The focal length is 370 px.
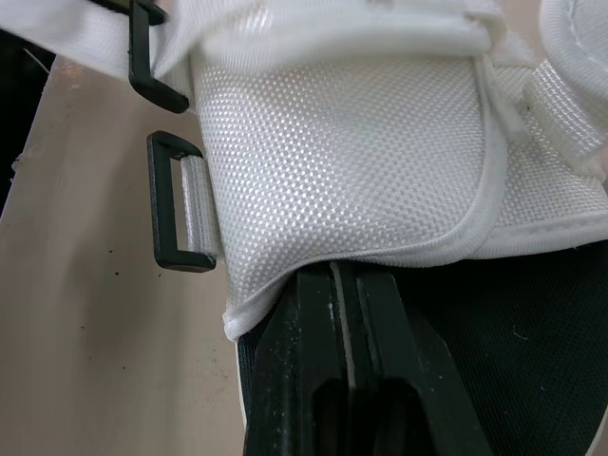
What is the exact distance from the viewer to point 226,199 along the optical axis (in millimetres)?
83

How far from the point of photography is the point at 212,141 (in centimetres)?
9.0

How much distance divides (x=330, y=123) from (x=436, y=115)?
2.5 cm

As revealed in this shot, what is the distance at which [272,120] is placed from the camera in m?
0.08

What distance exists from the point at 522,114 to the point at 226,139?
7.6 centimetres

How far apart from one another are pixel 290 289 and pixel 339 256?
11 mm

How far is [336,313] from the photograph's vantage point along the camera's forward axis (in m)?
0.06

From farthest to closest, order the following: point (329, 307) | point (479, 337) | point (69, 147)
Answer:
point (69, 147), point (479, 337), point (329, 307)

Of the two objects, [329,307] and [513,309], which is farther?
[513,309]

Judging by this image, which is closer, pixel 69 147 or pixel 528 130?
pixel 528 130

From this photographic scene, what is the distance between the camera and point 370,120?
7.9 centimetres

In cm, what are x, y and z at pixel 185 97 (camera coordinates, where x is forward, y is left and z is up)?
(10.7, 3.5, 3.9)

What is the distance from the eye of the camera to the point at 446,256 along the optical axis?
75mm

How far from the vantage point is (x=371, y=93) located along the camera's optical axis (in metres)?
0.08

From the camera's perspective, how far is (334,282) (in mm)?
67

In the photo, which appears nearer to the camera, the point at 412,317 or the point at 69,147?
the point at 412,317

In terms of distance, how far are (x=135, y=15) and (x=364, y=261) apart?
0.09m

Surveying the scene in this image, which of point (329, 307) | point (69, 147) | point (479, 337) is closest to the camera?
point (329, 307)

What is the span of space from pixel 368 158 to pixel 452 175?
19mm

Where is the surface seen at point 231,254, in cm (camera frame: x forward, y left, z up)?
(8.1, 1.6, -0.5)

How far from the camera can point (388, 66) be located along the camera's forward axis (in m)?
0.08

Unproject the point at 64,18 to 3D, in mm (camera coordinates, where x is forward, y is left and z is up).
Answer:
(102, 68, 60)

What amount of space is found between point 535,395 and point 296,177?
7.1 centimetres
